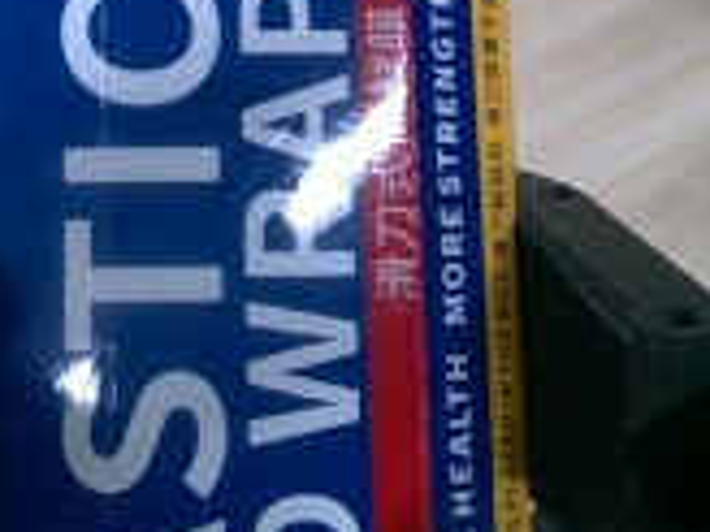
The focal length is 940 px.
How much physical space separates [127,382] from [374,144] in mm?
32

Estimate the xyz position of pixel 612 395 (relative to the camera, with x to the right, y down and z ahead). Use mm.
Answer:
(19, 10, 81)

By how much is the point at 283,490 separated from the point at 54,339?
0.025m

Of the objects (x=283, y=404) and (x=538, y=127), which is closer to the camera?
(x=283, y=404)

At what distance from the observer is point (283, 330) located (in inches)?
3.46

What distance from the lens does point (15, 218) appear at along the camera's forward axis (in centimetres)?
8.2

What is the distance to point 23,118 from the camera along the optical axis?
8.2cm

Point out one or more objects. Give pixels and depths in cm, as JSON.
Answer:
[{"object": "box", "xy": [235, 196], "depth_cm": 8.7}]

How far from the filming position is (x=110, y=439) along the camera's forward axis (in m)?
0.084

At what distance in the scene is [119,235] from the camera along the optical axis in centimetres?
8.4

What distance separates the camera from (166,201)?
85 mm

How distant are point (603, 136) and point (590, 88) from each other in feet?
0.066

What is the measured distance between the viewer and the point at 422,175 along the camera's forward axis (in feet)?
0.300

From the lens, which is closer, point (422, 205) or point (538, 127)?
point (422, 205)

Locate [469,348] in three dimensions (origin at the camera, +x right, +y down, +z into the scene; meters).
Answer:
(0.010, 0.007, 0.092)

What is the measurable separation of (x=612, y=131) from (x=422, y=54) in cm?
32.5

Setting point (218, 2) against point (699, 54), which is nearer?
point (218, 2)

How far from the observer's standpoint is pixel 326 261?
8.9 cm
